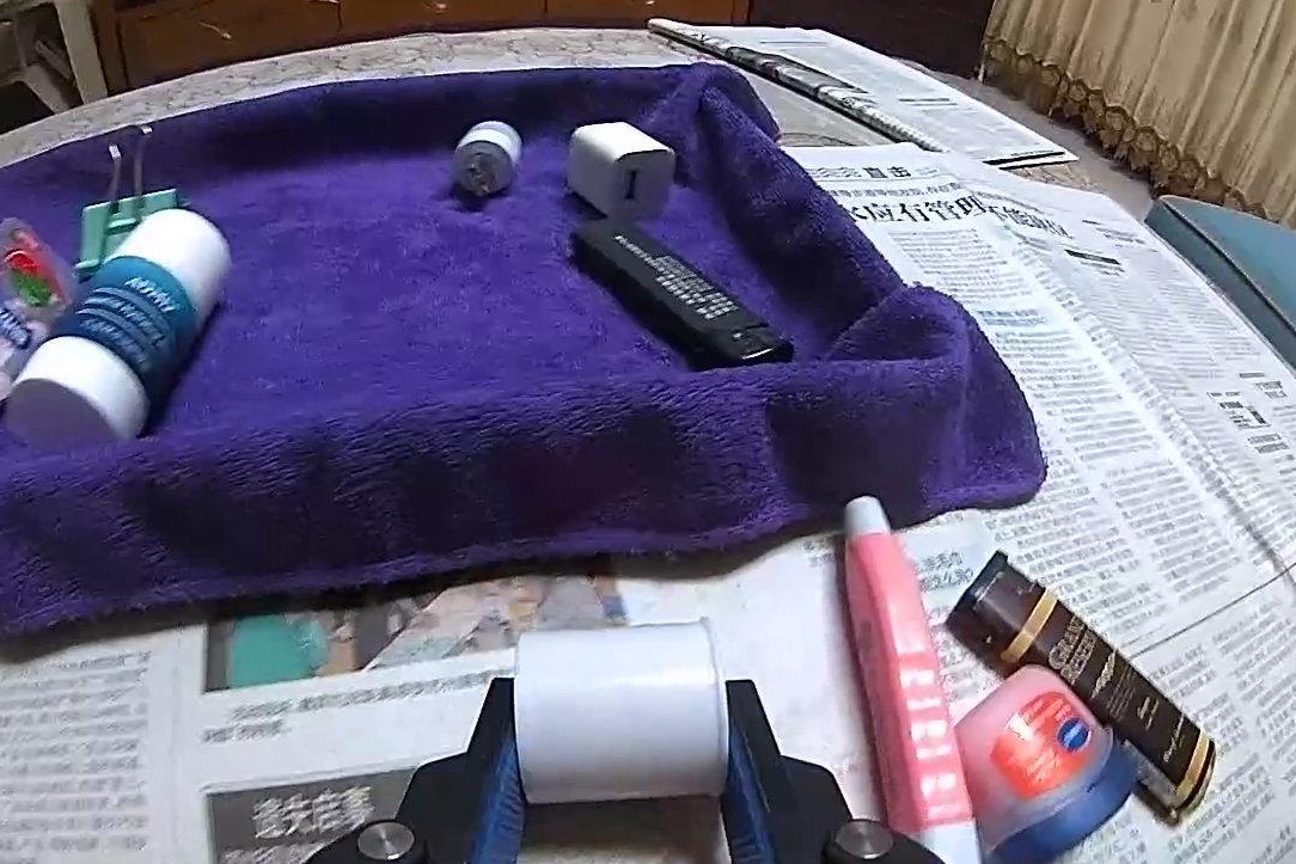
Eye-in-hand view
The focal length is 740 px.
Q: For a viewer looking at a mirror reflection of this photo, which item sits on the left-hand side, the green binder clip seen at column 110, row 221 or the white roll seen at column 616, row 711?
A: The white roll.
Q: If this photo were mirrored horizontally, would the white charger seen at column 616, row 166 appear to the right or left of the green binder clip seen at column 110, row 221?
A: Left.
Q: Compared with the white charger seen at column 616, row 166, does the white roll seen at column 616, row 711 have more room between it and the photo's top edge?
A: Yes.
